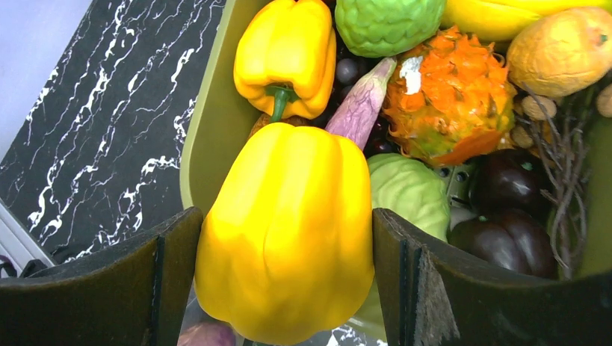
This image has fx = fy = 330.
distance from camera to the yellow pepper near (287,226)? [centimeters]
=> About 11.1 centimeters from the camera.
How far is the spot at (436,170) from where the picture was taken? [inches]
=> Its depth is about 12.2 inches.
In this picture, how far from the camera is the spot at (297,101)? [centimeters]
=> The camera is 24.0 centimeters from the spot at (297,101).
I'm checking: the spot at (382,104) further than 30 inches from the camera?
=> No.
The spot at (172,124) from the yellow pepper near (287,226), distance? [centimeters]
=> Close to 37.4 centimeters.
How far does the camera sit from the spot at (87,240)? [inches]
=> That's 18.0 inches.
